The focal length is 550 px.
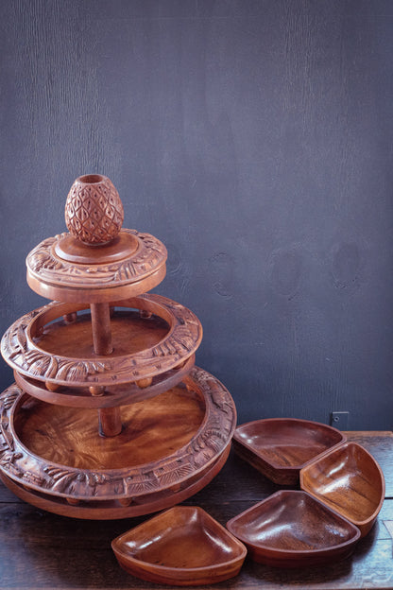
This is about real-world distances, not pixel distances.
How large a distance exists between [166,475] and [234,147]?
0.90 m

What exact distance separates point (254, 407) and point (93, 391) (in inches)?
35.0

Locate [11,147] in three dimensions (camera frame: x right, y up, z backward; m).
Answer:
(-0.51, 0.41, -1.53)

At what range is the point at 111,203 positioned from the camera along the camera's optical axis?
1134 millimetres

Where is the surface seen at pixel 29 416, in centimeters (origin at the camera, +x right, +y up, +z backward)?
(-42, -31, -140)

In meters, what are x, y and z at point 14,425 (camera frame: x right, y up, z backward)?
(-0.44, -0.32, -1.33)

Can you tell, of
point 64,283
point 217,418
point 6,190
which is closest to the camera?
point 64,283

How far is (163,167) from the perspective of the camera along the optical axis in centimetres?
157

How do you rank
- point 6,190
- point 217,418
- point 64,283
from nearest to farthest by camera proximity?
point 64,283, point 217,418, point 6,190

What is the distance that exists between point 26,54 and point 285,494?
1.29 m

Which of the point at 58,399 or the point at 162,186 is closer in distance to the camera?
the point at 58,399

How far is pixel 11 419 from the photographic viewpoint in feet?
4.32

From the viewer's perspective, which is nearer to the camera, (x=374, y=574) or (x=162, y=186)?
(x=374, y=574)

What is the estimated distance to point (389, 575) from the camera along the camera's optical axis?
1.16 metres

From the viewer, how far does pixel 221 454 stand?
1.30 metres

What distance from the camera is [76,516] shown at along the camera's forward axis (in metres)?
1.18

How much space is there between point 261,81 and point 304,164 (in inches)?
10.2

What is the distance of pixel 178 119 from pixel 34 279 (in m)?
0.64

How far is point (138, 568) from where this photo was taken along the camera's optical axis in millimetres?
1120

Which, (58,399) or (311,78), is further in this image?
(311,78)

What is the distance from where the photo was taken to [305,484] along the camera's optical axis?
1352 millimetres

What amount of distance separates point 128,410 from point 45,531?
1.13ft

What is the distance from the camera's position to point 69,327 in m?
1.43
